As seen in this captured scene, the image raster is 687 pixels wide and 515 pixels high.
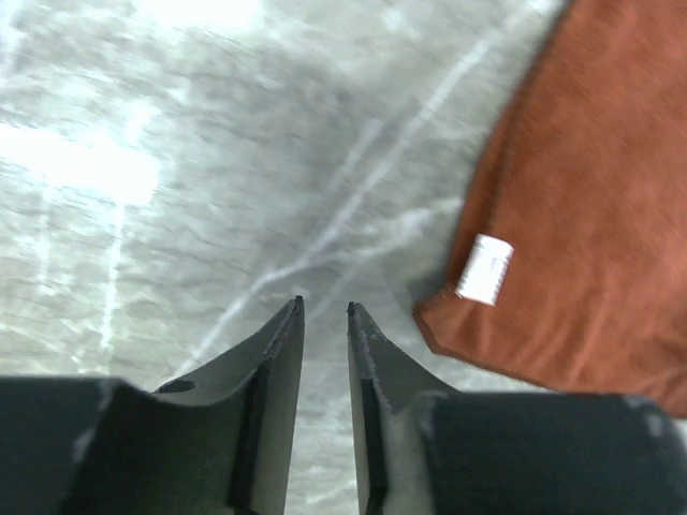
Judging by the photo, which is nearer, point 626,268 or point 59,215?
point 59,215

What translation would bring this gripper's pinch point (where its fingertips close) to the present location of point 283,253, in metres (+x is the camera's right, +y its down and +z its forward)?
(-0.018, -0.020, 0.023)

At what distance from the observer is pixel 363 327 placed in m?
0.114

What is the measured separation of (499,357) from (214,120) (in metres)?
0.185

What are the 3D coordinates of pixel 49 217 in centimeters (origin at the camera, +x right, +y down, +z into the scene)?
(-10.1, -1.5, 14.4)

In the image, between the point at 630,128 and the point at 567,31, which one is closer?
the point at 567,31

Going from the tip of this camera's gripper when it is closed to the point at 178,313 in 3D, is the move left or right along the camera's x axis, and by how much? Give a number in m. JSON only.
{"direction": "left", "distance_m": 0.061}

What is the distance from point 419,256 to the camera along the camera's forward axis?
189mm

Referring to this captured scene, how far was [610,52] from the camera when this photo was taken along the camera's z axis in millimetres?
170

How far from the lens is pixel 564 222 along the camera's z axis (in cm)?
19.9

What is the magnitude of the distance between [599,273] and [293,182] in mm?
168

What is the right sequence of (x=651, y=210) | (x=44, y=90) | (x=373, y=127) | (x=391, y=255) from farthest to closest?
(x=651, y=210)
(x=391, y=255)
(x=373, y=127)
(x=44, y=90)

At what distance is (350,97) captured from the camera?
0.502ft

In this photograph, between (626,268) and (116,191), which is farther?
(626,268)

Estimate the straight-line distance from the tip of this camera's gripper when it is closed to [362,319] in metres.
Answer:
0.029

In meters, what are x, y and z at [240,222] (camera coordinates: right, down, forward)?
(-0.039, -0.014, 0.162)

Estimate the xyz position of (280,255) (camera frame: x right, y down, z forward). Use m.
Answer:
(-0.025, -0.002, 0.172)

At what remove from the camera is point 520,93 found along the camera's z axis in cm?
16.9

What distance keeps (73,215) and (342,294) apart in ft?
0.354

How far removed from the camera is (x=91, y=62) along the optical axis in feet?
0.424

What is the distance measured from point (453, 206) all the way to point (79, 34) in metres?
0.147

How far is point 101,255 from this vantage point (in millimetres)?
154

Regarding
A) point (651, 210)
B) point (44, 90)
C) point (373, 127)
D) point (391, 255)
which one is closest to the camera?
point (44, 90)

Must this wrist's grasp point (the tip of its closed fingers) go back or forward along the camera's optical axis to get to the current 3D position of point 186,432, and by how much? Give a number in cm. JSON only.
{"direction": "back", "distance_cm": 10.5}

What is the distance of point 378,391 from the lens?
0.070 metres

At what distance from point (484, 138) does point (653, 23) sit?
82mm
